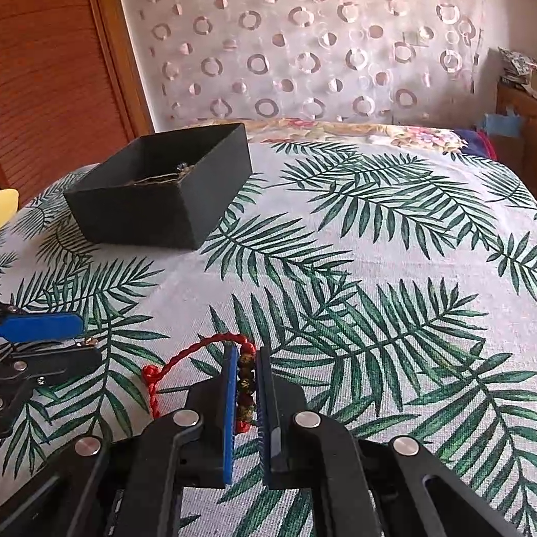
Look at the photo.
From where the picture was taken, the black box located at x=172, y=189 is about 198 mm away.
